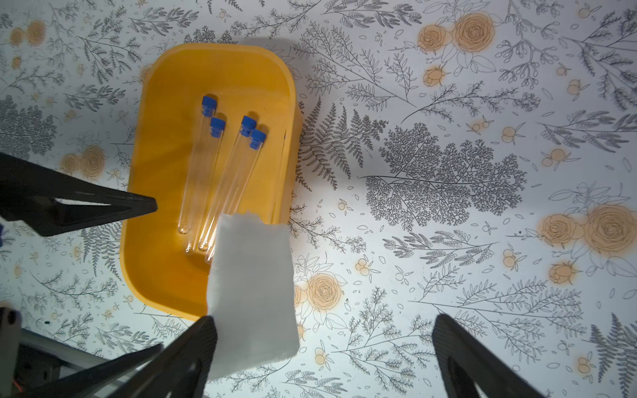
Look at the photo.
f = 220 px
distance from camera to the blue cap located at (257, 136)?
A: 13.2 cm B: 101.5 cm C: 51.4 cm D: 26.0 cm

D

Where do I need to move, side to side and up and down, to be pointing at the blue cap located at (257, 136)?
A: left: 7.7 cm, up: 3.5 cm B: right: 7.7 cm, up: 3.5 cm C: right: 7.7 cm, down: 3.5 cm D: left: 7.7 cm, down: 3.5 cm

A

